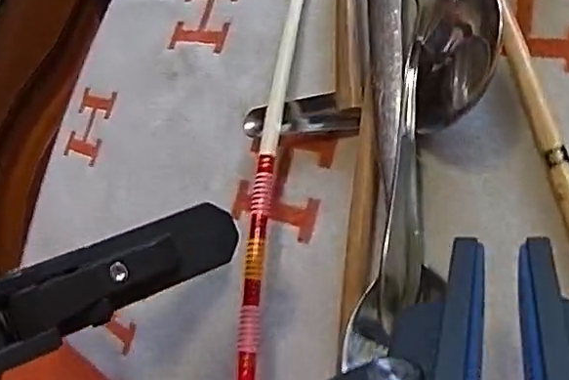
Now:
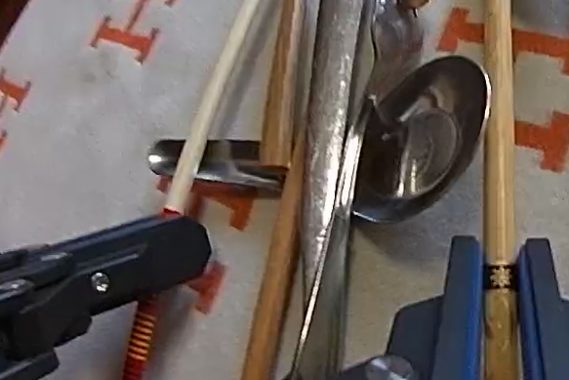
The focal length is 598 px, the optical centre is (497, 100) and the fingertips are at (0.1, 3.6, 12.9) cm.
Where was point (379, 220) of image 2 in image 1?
[440, 132]
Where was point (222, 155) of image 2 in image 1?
[296, 114]
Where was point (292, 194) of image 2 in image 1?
[367, 128]
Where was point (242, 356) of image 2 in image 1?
[341, 266]
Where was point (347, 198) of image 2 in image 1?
[410, 123]
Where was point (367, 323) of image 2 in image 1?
[439, 221]
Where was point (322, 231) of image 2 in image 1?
[394, 152]
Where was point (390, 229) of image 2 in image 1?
[450, 140]
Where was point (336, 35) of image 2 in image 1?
out of view
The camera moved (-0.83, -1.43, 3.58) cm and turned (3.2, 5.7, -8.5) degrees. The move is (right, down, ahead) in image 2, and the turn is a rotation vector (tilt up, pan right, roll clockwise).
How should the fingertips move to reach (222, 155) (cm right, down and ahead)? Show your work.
Same point in image 1: (296, 114)
Lens distortion: too large to triangulate
Depth ≈ 16.9 cm
Right of the camera ≈ -8.4 cm
Down from the camera ≈ 1.7 cm
Offset = (right, down, depth) - fingertips = (-8.4, 1.7, 16.9) - (0.1, 3.6, 12.9) = (-8.5, -1.9, 4.0) cm
Between the fingers? no
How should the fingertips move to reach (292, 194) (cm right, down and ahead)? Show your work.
Same point in image 1: (367, 128)
Lens distortion: too large to triangulate
Depth ≈ 15.6 cm
Right of the camera ≈ -5.6 cm
Down from the camera ≈ 2.6 cm
Offset = (right, down, depth) - fingertips = (-5.6, 2.6, 15.6) - (0.1, 3.6, 12.9) = (-5.7, -1.0, 2.7) cm
Between the fingers? no
